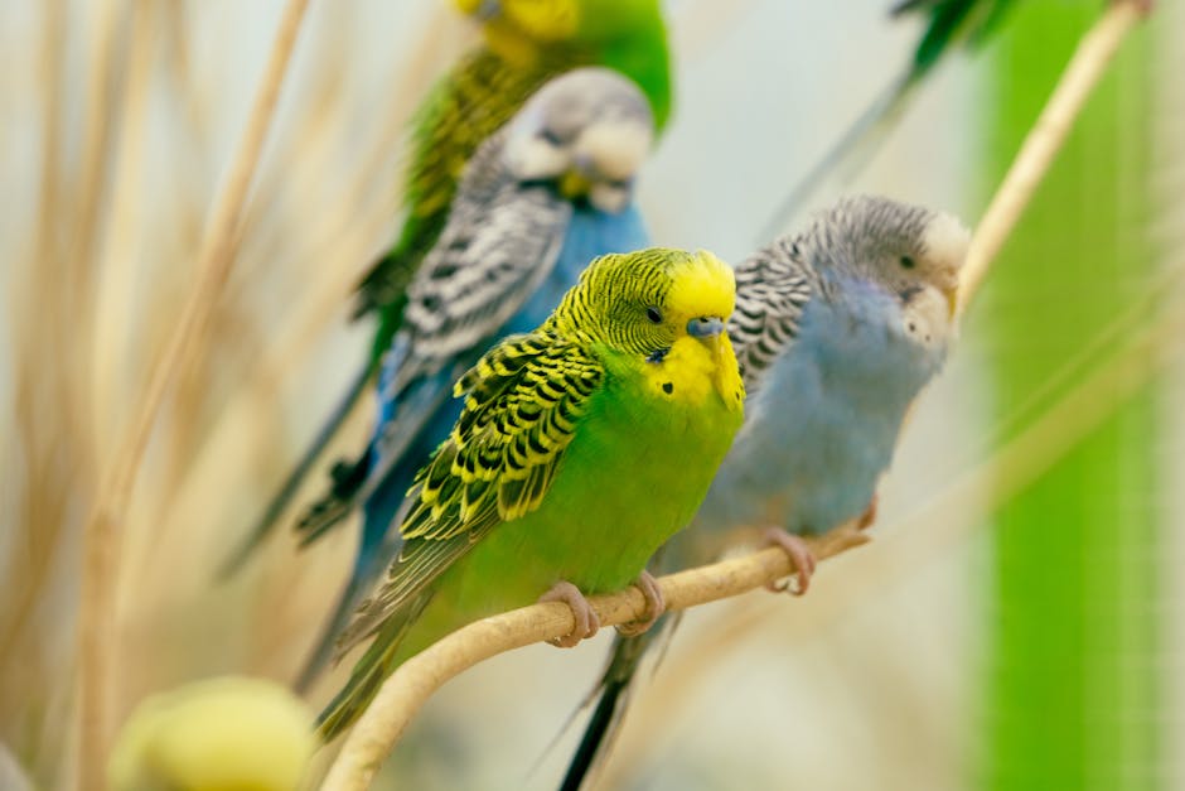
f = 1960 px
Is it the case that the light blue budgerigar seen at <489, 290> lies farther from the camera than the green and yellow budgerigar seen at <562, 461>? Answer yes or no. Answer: yes
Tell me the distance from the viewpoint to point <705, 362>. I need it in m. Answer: 0.392
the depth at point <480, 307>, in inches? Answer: 19.1
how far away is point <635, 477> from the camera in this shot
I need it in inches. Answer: 16.1
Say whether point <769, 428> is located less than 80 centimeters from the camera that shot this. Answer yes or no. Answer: yes
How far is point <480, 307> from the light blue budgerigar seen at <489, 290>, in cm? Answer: 0.5
